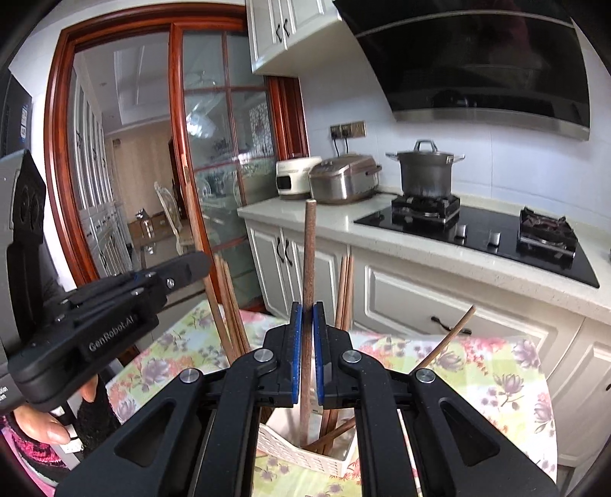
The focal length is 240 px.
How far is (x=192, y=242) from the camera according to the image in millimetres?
2337

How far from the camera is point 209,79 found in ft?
3.53

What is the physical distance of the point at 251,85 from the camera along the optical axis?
1.26 m

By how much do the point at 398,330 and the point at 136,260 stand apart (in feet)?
13.29

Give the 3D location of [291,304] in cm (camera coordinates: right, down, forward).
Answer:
(-8.4, 27.7, 123.4)

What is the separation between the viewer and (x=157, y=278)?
110 millimetres

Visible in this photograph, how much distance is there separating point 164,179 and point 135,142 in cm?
123.3

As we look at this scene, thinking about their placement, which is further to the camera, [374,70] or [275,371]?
[374,70]

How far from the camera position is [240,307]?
165.9 centimetres

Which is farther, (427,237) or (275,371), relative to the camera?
(427,237)

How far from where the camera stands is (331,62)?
1.07 meters

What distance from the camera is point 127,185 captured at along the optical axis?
4132 millimetres

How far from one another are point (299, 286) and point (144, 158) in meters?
5.45

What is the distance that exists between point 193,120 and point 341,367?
1.48 metres

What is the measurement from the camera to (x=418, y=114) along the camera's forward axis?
0.80m

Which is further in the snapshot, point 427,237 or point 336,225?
point 336,225

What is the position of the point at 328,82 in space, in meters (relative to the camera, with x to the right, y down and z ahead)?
(0.130, -1.042, 1.166)

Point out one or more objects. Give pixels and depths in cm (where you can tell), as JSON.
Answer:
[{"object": "floral cloth", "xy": [477, 375], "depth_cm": 27.6}, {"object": "red-framed glass door", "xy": [214, 153]}]
